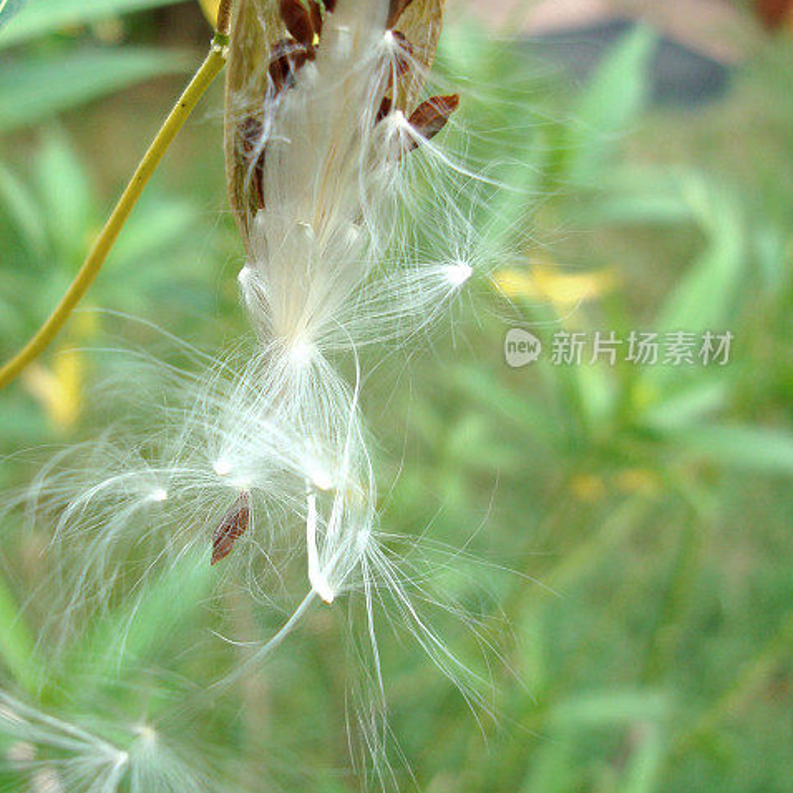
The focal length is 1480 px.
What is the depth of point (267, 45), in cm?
20.1
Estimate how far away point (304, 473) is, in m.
0.220
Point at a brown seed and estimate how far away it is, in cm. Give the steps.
Position in the image: (252, 156)
Endpoints: (249, 116), (256, 208)
Size in the image = sqrt((256 - 249)^2 + (208 - 116)^2) = 92 px
True size: about 1.3 cm
Depth = focal length * true size / size in the image = 1480 * 1.3 / 92 = 20.9 cm
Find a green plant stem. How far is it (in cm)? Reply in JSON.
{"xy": [113, 221], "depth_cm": 20.9}
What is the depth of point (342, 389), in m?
0.229
